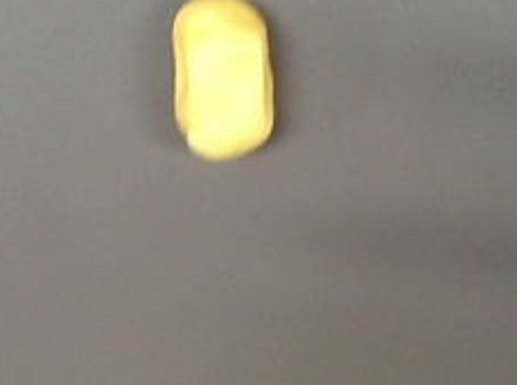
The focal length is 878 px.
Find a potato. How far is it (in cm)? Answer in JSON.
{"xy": [224, 75], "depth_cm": 48.5}
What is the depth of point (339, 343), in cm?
58.4
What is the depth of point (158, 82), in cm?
53.2
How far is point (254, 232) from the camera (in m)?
0.56
